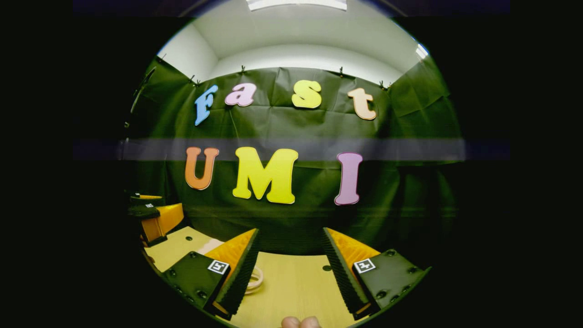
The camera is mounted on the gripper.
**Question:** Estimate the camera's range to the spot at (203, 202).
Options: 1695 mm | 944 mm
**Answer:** 944 mm

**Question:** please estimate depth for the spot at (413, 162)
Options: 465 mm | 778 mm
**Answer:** 778 mm

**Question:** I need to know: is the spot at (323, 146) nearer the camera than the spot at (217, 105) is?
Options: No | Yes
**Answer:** Yes

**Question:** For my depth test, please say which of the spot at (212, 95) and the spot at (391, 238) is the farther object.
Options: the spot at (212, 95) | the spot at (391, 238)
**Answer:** the spot at (212, 95)

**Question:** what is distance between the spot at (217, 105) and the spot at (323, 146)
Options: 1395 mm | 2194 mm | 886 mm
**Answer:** 886 mm

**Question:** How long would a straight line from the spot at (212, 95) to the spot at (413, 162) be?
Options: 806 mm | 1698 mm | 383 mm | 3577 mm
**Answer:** 1698 mm

